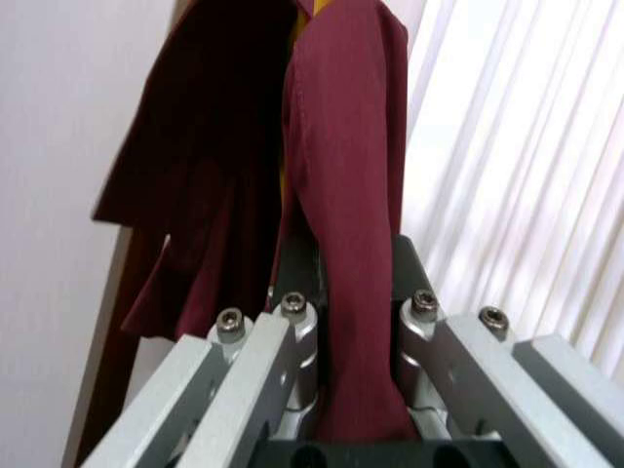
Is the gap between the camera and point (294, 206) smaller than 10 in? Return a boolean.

true

